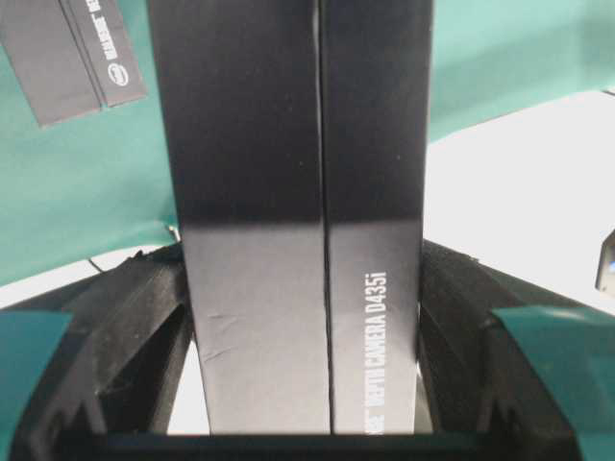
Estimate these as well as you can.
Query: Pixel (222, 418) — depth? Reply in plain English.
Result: Somewhere near 145 mm.
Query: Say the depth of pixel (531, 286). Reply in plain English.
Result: That's 115 mm.
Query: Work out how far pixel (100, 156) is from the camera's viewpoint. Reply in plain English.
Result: Pixel (100, 156) sits about 408 mm away.
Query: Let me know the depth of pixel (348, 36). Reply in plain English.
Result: The camera is 111 mm from pixel (348, 36).
